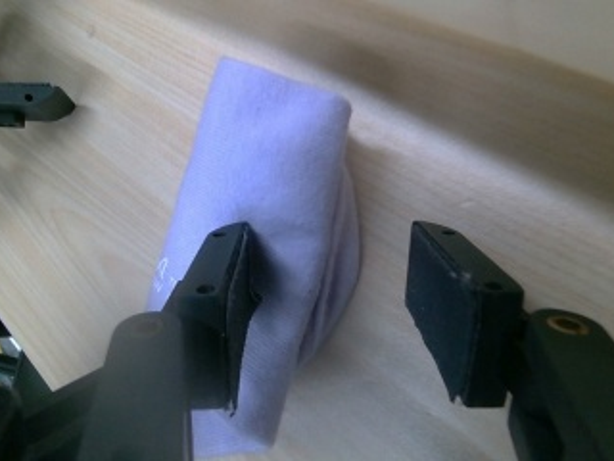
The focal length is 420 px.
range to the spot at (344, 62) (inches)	4.8
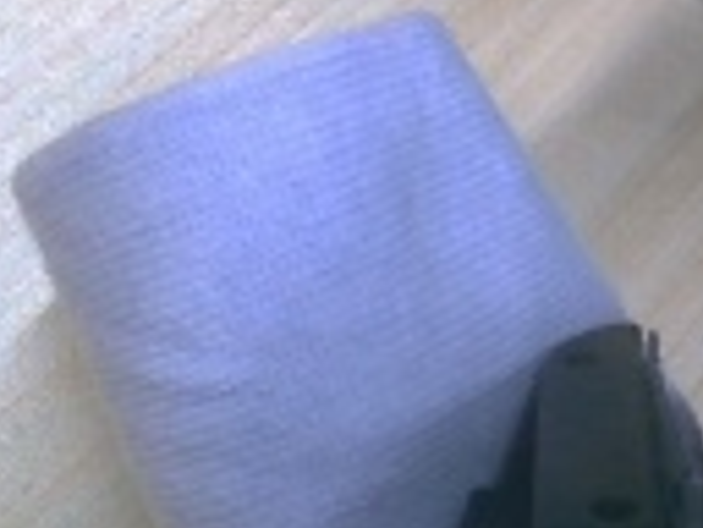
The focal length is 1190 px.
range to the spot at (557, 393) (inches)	3.3
